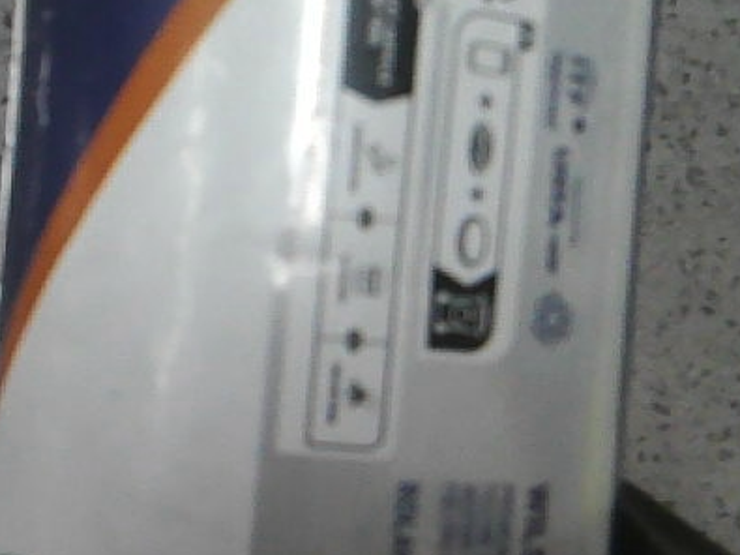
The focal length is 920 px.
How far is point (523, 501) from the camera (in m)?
0.08
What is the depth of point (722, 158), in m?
0.16
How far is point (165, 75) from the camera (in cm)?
7.7
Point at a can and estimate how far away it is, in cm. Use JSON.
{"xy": [295, 486], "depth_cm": 7.3}
